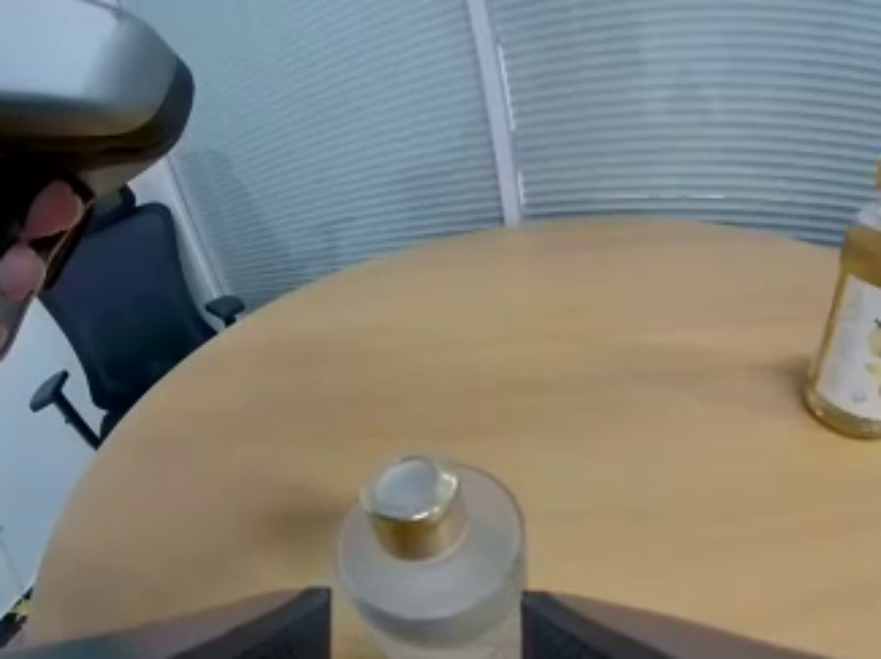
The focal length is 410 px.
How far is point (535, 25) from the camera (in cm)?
57.1
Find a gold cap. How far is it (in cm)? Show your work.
Location: (413, 503)
Endpoints: (396, 462), (438, 554)
Size in the image = sqrt((438 - 396)^2 + (554 - 462)^2) = 101 px
True size: about 3.0 cm
Distance = focal length * true size / size in the image = 410 * 3.0 / 101 = 12.2 cm
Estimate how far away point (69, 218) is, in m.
0.08
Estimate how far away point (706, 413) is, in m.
0.24
